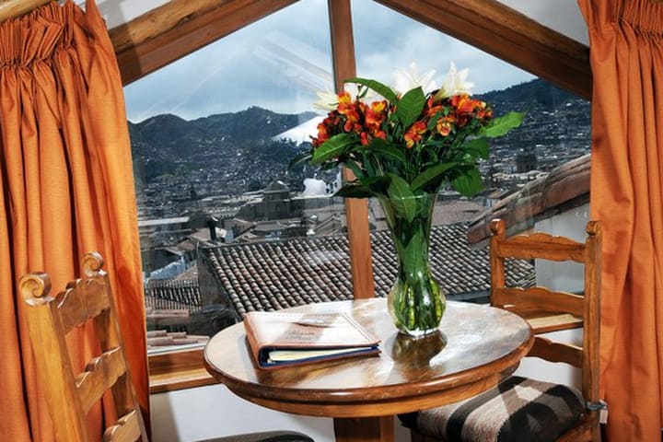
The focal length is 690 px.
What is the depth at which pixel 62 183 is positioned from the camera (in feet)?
7.25

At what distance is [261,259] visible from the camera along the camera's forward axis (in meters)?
2.81

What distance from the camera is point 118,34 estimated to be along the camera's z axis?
246cm

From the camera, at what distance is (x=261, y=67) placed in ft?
8.98

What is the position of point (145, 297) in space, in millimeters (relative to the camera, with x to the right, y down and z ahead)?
(-712, 295, 2666)

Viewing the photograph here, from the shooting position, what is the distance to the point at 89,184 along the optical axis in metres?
2.29

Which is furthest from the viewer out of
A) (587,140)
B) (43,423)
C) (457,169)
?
(587,140)

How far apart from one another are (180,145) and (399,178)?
126 cm

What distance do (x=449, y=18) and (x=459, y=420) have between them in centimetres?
163

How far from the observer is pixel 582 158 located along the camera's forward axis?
305cm

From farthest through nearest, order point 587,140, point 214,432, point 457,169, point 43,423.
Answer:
point 587,140, point 214,432, point 43,423, point 457,169

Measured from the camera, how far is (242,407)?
2584 millimetres

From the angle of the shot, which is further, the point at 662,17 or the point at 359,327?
the point at 662,17

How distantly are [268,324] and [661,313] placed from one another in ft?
5.48

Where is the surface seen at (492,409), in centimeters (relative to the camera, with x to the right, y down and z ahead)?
(47, 55, 204)

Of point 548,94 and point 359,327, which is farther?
point 548,94

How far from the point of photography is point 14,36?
7.09 ft

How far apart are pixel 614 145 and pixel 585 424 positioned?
1044mm

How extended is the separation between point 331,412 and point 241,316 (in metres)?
1.33

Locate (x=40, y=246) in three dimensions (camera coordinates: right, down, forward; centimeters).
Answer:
(-91, 8, 218)

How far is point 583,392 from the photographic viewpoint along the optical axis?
7.09ft

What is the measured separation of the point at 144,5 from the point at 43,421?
1456 millimetres
